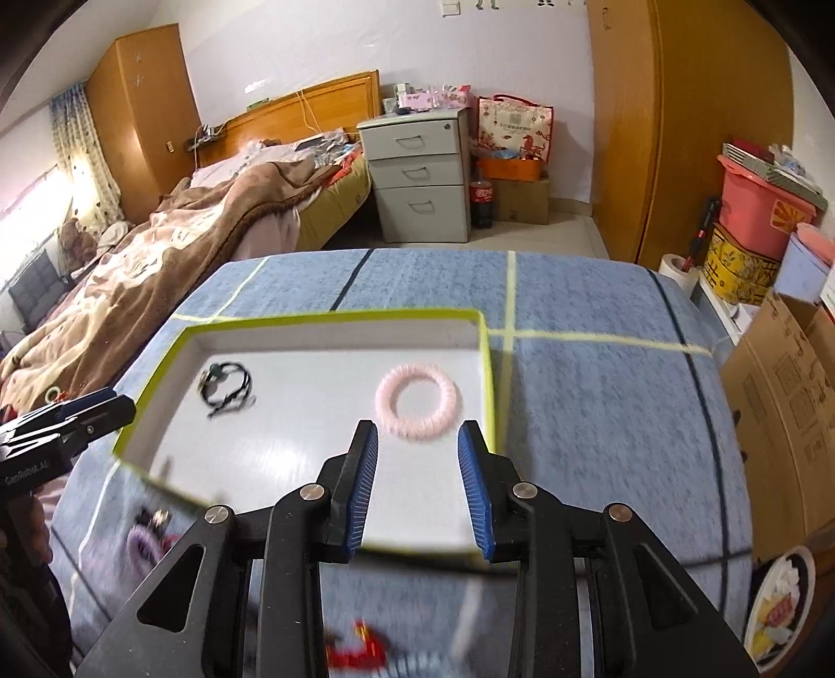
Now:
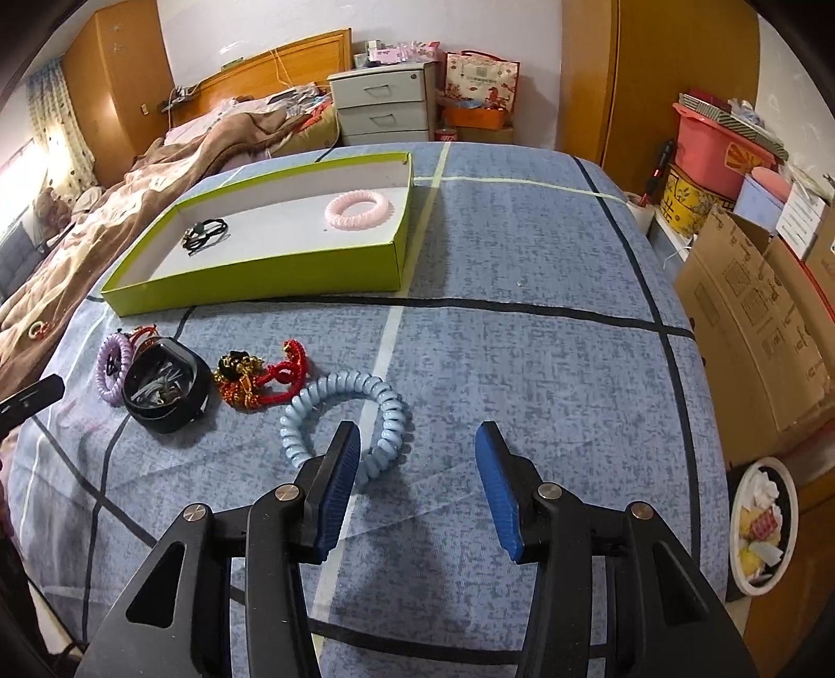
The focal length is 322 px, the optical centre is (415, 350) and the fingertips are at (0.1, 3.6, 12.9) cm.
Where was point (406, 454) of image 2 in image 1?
out of view
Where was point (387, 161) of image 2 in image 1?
[450, 318]
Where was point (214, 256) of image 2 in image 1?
[240, 432]
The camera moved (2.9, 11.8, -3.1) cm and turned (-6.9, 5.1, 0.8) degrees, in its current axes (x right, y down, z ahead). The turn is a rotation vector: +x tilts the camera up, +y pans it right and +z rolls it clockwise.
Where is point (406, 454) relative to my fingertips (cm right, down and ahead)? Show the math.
In image 1: out of view, so can't triangulate
Estimated depth ≈ 12.5 cm
Right of the camera ≈ -0.3 cm
Down from the camera ≈ 4.2 cm
From the fingertips = (right, down, depth) - fingertips = (-0.3, 4.2, 12.5) - (0.1, 3.6, 12.9) = (-0.4, 0.6, -0.4) cm
Between the fingers? yes
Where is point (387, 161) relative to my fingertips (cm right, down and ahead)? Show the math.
In image 1: (450, 318)
Lens distortion: too large to triangulate
Estimated depth ≈ 24.8 cm
Right of the camera ≈ -2.4 cm
Down from the camera ≈ -16.7 cm
From the fingertips = (right, down, depth) - fingertips = (-2.4, -16.7, 24.8) - (0.1, 3.6, 12.9) = (-2.5, -20.3, 11.9) cm
Between the fingers? no
